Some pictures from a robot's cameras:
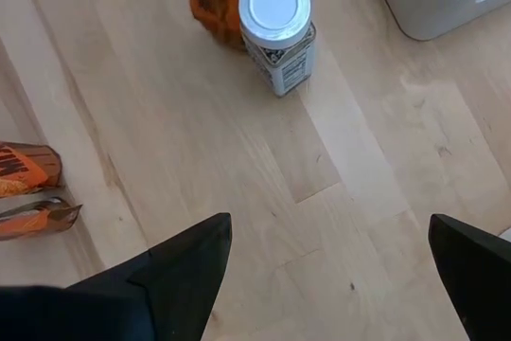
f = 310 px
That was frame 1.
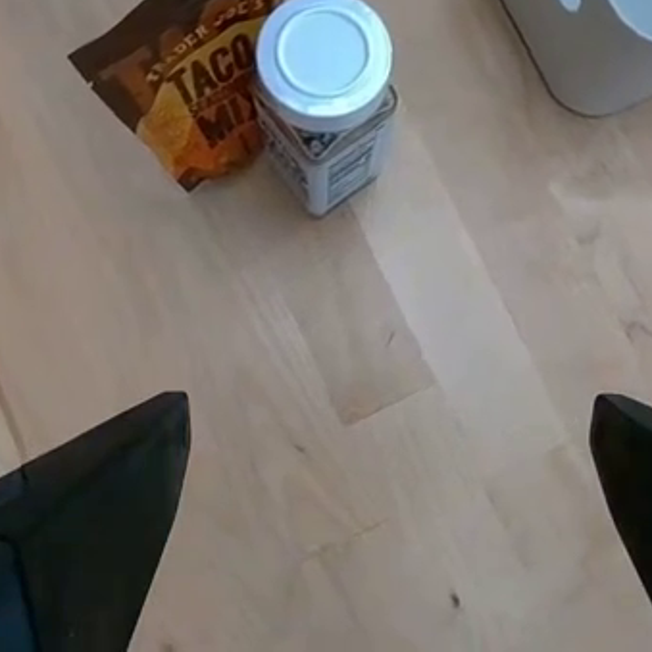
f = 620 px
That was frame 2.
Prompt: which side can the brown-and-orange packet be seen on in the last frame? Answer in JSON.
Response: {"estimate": "left"}

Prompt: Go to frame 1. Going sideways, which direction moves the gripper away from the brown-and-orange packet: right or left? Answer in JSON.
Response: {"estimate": "right"}

